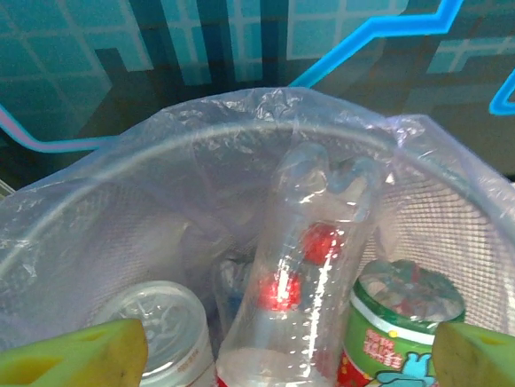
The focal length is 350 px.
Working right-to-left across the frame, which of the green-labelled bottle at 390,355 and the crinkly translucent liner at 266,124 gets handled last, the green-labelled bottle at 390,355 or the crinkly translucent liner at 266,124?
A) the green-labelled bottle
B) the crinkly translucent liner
B
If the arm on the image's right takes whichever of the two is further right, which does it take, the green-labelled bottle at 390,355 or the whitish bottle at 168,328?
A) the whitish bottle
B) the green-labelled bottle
B
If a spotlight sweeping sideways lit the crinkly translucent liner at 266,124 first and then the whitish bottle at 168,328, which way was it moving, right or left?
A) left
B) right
A
